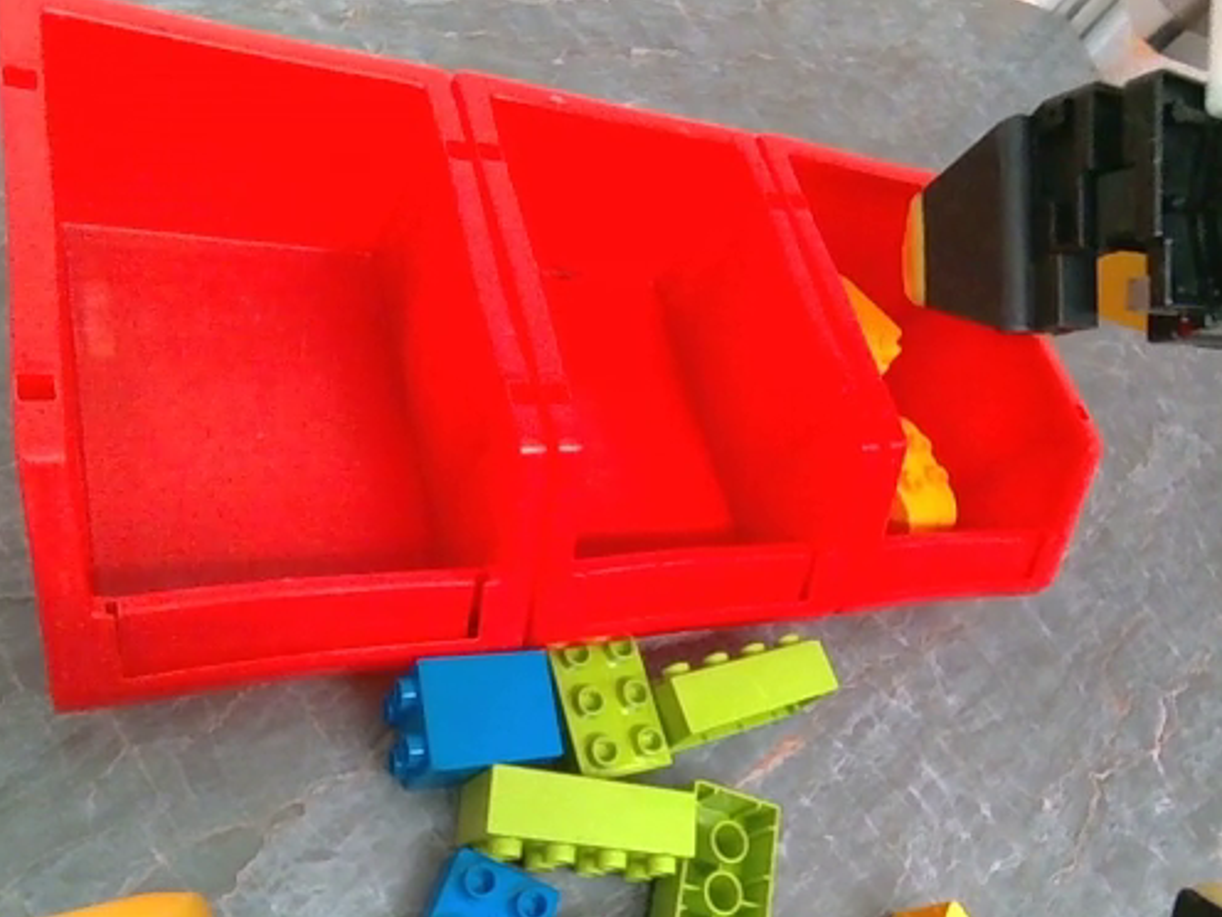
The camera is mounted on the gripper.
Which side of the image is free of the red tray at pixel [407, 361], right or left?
right
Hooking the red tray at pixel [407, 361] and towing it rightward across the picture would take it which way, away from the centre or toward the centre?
toward the centre
